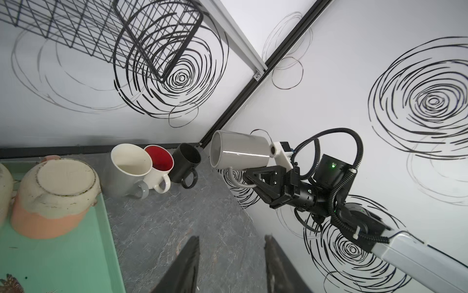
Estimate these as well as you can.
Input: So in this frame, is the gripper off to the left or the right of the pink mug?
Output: right
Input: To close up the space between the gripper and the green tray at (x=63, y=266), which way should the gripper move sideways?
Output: left
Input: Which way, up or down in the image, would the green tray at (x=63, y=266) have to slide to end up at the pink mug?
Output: up
